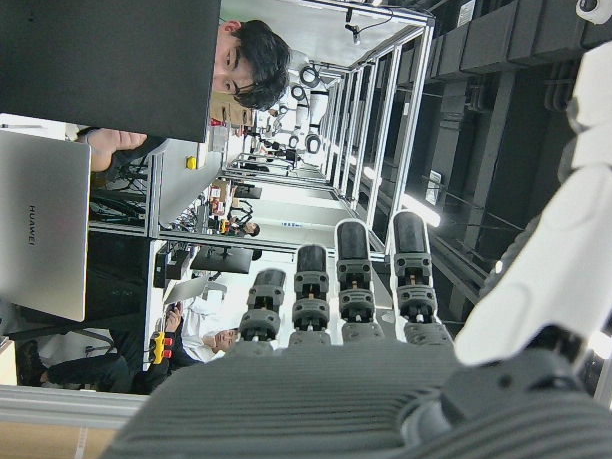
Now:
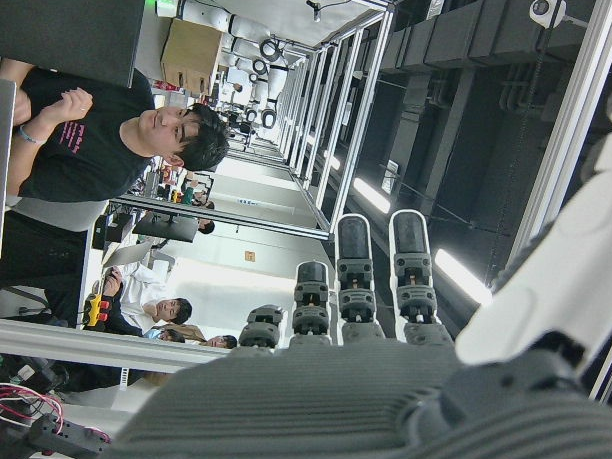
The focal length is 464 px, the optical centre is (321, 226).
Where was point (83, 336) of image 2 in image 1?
hidden
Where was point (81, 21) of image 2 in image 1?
[155, 83]
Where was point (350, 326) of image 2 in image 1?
on the gripper
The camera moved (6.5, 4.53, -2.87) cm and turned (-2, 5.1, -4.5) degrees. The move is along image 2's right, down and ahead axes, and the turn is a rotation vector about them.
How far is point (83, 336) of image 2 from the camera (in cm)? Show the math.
Same point in image 1: hidden, so can't triangulate
Estimated depth ≈ 59.8 cm
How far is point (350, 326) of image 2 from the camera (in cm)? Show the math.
Same point in image 1: it moves with the camera, so can't triangulate
Estimated depth ≈ 21.7 cm
